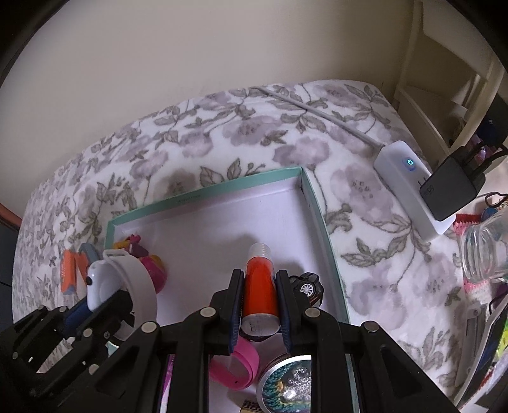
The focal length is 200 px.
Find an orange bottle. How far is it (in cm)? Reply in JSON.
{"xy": [260, 316], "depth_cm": 8.8}
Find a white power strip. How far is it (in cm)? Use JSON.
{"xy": [399, 166], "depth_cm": 16.1}
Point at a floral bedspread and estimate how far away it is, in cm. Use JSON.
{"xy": [401, 281], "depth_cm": 14.6}
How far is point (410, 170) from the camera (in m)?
0.156
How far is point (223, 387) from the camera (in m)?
0.132
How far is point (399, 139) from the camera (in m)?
0.208
